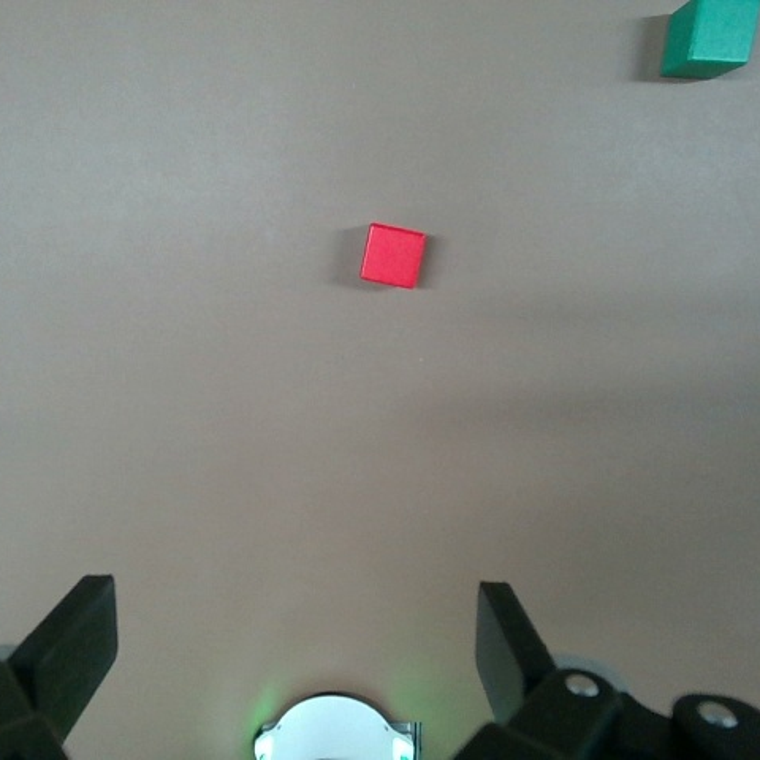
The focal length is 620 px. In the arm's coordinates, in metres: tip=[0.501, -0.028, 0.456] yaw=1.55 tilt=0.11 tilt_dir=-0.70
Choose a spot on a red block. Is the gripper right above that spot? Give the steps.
Red block: at (391, 260)
Where the gripper would land: (358, 366)
Offset right in the image ≈ 0.034 m
Offset up in the image ≈ 0.104 m
Image right, in the arm's axes = (cos(yaw), sin(yaw)) = (cos(1.55), sin(1.55)) = (0.021, 1.000)
Image up, in the arm's axes = (-sin(yaw), cos(yaw)) = (-1.000, 0.021)
Move = offset right · image right + offset up · image up = 0.034 · (0.021, 1.000) + 0.104 · (-1.000, 0.021) = (-0.103, 0.036) m
New position = tip + move = (0.501, -0.028) + (-0.103, 0.036) = (0.398, 0.008) m
Length of the move = √((-0.103)² + 0.036²) = 0.109 m
Lined up (within 0.02 m)? 0.109 ≥ 0.02, so no
